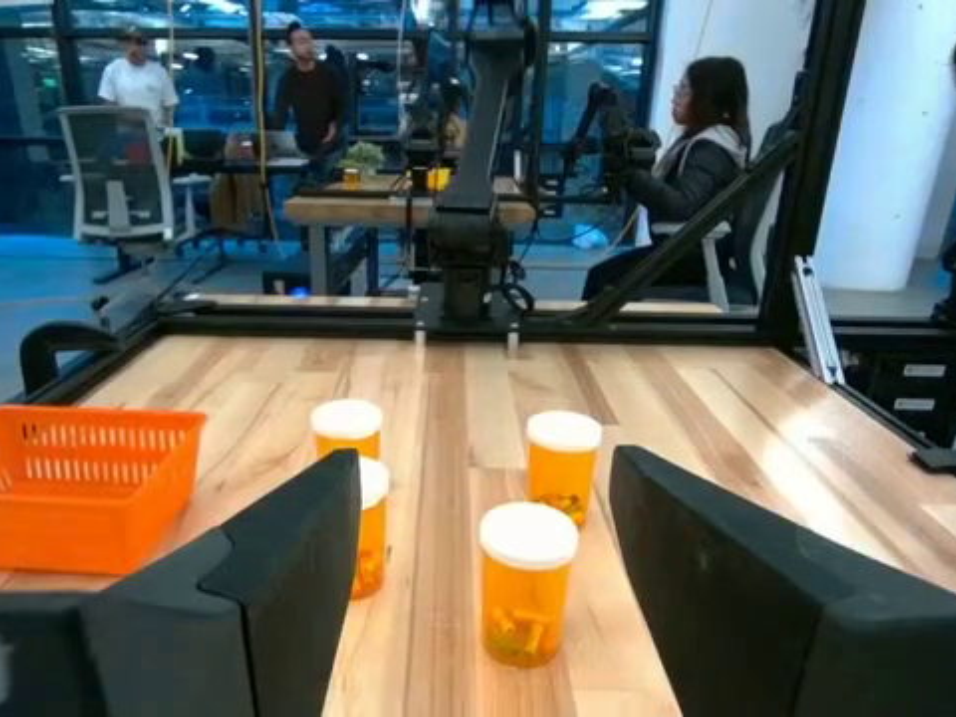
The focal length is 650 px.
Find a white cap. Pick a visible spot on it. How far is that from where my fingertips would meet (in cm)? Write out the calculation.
Where the fingertips would meet: pixel (493, 479), depth: about 11.0 cm
White cap: pixel (528, 530), depth: about 29.4 cm
Forward = object depth - fingertip depth = 29.4 - 11.0 = 18.4 cm
Right of the fingertips: about 3.3 cm
Down from the fingertips: about 5.6 cm
Distance = sqrt(forward^2 + right^2 + down^2) = sqrt(18.4^2 + 3.3^2 + 5.6^2) = 19.5 cm
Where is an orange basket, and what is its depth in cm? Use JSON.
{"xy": [36, 508], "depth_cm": 34.9}
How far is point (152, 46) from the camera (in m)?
3.544
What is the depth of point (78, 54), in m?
3.653
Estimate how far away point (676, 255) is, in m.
0.733
